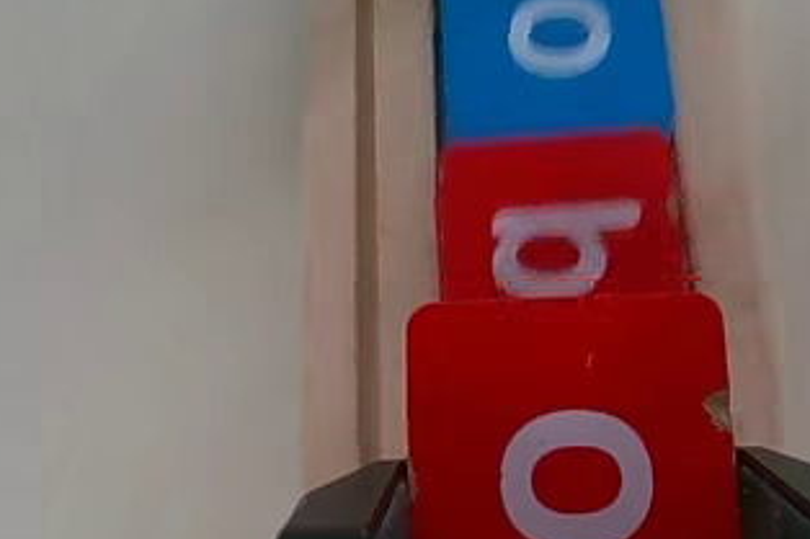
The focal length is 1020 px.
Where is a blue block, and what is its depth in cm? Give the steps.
Position in the image: (555, 45)
Edges: (443, 48), (664, 37)
Size in the image = √((664 - 443)² + (48 - 37)²) = 221 px
Real size ≈ 2.8 cm
Distance = focal length × real size / size in the image = 1020 × 2.8 / 221 = 12.9 cm
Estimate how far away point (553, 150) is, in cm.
12.3
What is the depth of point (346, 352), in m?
0.134
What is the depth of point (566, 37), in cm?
12.8
